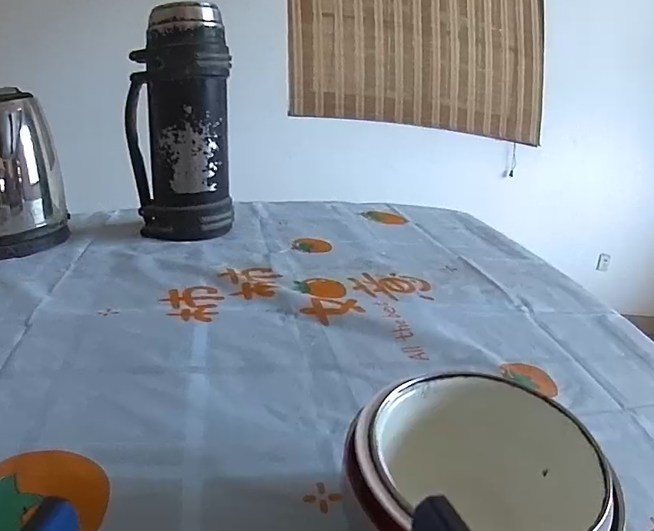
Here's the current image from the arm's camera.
Please tell me the depth of pixel [444, 293] as seen from the camera.
Answer: About 506 millimetres.
Between the tall dark thermos at pixel [184, 123] and the tablecloth at pixel [226, 388], which is further from where the shot was taken?
Answer: The tall dark thermos.
Could you estimate how far the steel kettle at pixel [15, 173] is from the camera?
Answer: About 543 millimetres.
Can you tell how far pixel [248, 528] is from the camera?
Answer: About 196 millimetres.
